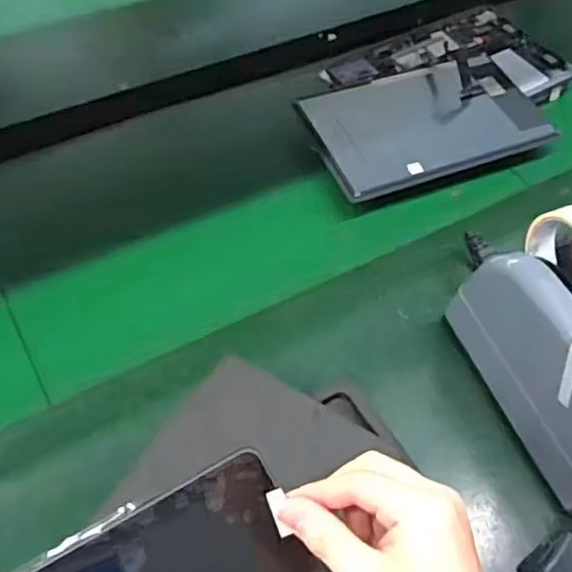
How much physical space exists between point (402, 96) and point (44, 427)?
1.604 ft

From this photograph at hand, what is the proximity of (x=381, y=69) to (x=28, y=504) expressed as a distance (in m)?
0.565

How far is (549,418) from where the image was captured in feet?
1.442

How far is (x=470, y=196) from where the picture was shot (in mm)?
660

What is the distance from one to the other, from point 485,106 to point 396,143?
12.1cm

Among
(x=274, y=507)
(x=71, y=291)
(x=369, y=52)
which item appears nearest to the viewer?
(x=274, y=507)

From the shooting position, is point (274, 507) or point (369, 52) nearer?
point (274, 507)

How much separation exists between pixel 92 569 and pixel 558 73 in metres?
0.705

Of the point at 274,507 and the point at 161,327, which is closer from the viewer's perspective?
the point at 274,507

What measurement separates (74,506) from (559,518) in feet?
1.209

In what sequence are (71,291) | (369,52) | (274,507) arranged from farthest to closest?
(369,52) → (71,291) → (274,507)

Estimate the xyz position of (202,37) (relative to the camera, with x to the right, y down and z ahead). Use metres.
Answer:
(-0.131, -0.415, 1.149)

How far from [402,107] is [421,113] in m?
0.022

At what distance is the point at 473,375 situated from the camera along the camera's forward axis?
521 millimetres

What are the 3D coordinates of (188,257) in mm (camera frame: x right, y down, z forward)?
(-94, -27, 677)

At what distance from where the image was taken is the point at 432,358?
1.756ft

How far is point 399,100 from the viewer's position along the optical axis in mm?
714

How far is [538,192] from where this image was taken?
2.165ft

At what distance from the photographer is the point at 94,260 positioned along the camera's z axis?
0.659 meters

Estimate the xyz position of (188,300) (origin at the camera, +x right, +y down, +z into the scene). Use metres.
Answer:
(-0.093, 0.016, 0.665)

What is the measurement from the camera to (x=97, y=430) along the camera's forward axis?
526 millimetres

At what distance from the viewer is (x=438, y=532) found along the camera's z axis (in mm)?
294
